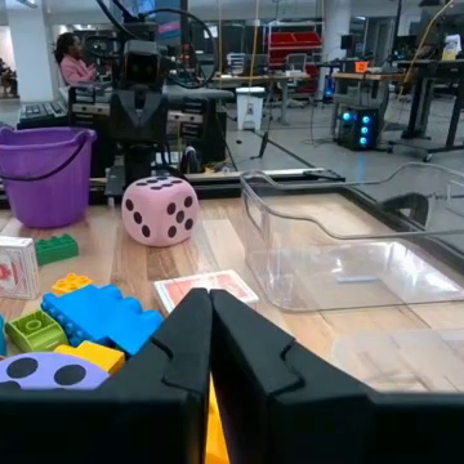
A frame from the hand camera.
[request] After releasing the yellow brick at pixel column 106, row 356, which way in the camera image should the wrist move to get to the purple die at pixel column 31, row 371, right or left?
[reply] left
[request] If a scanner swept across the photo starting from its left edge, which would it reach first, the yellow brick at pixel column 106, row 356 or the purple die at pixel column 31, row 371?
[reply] the purple die
